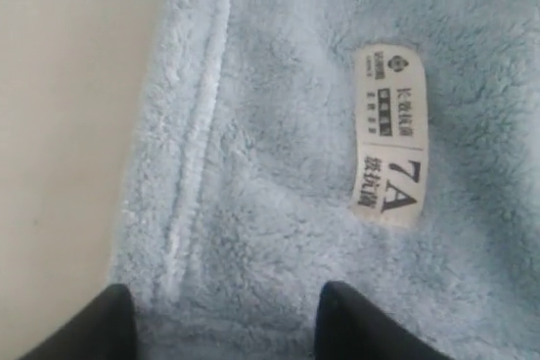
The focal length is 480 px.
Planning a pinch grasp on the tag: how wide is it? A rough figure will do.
Roughly 0.02 m
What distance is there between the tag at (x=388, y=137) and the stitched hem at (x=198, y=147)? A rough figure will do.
Roughly 0.06 m
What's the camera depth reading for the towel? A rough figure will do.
Roughly 0.13 m
